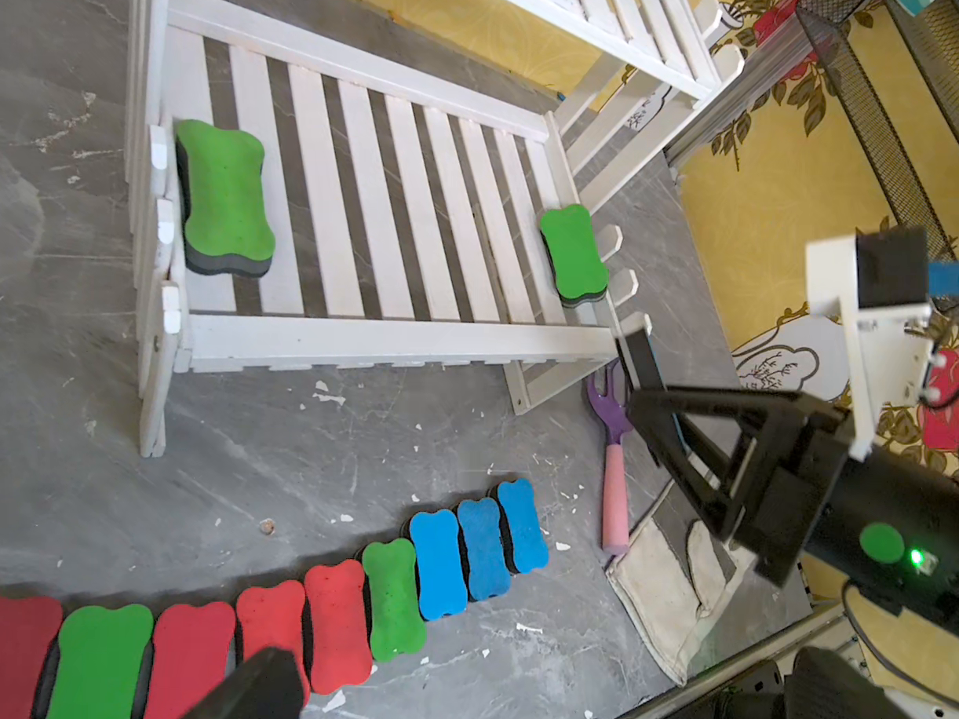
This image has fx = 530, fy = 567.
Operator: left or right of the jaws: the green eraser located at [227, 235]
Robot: left
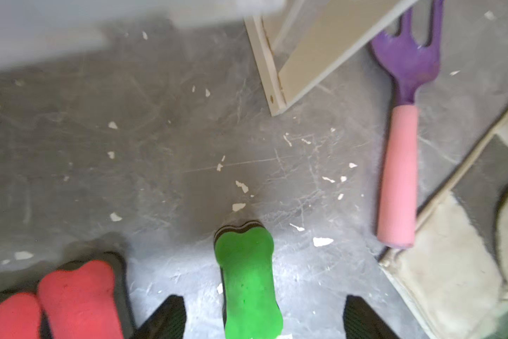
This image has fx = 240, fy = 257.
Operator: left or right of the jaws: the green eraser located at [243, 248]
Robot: left
